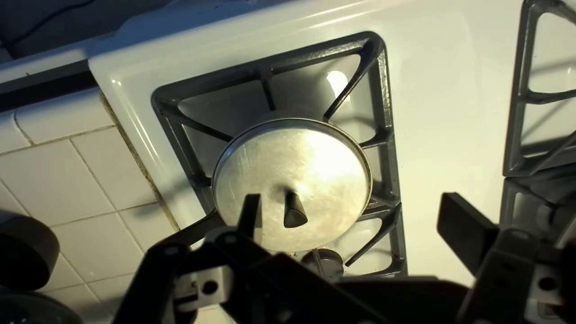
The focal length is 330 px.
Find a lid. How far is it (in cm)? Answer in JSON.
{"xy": [294, 161], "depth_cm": 30.5}
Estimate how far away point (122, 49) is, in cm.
34.0
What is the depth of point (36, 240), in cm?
42.3
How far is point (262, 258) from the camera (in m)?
0.098
